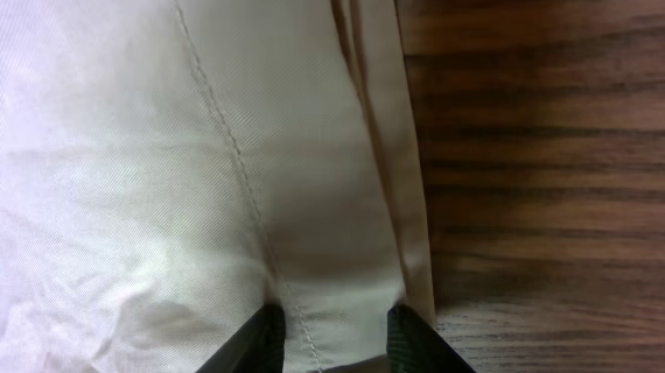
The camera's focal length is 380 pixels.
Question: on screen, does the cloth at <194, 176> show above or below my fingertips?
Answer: above

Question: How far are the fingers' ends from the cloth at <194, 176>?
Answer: 2.0 inches

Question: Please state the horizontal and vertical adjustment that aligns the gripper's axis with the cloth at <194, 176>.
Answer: 1.2 inches to the left and 1.5 inches up

